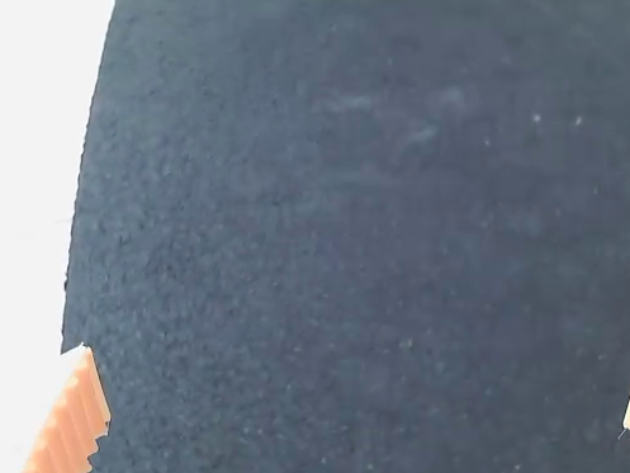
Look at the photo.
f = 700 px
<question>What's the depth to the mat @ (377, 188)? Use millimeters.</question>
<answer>396 mm or so.</answer>
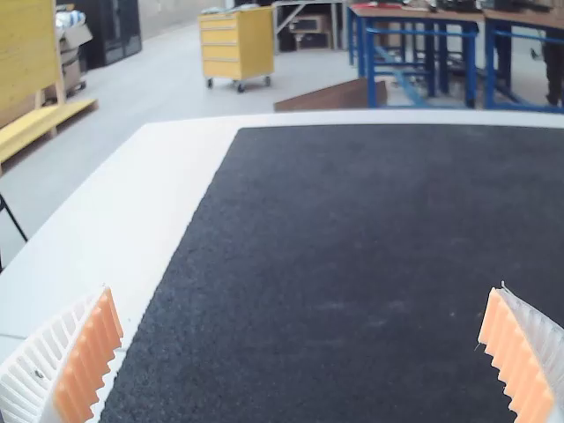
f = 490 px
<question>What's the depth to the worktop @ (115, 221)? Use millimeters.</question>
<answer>658 mm or so.</answer>
